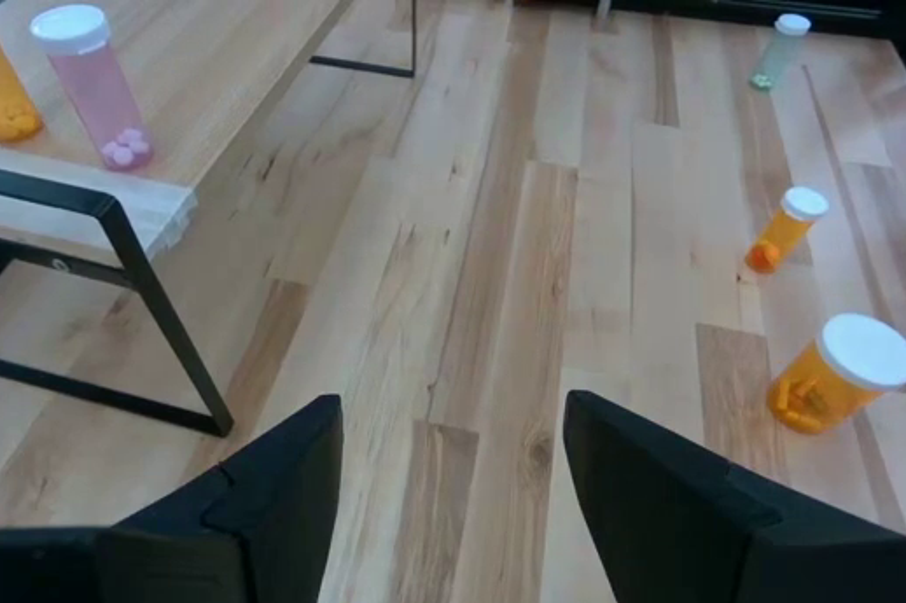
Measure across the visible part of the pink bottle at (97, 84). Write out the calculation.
Physical span ≈ 2.3 cm
Edges: (70, 100), (121, 72)
Apparent span = √((121 − 70)² + (100 − 72)²) = 58 px
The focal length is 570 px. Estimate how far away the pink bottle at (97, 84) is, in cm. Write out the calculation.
Depth = focal length × physical span / apparent span = 570 × 2.3 / 58 = 22.6 cm
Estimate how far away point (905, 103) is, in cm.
54.5
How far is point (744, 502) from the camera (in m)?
0.06
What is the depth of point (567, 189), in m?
0.47
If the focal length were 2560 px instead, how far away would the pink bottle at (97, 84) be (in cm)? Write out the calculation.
Depth = focal length × physical span / apparent span = 2560 × 2.3 / 58 = 101.5 cm
